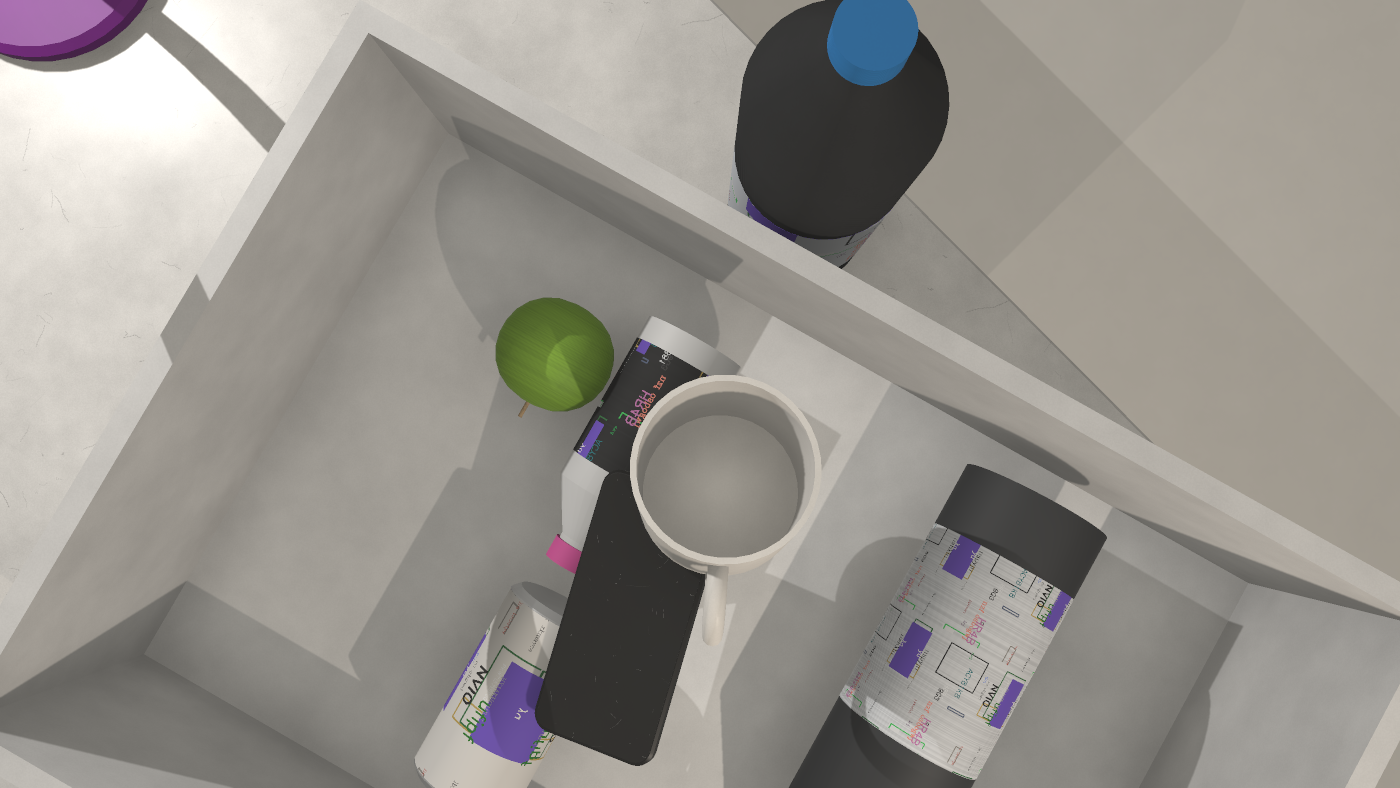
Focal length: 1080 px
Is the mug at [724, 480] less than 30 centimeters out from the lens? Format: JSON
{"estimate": false}
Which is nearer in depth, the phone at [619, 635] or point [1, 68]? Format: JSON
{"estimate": "phone at [619, 635]"}
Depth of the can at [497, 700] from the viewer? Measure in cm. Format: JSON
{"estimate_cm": 60.5}
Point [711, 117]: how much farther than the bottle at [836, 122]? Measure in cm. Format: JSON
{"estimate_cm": 27.6}
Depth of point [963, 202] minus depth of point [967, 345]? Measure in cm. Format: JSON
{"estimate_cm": 112.7}
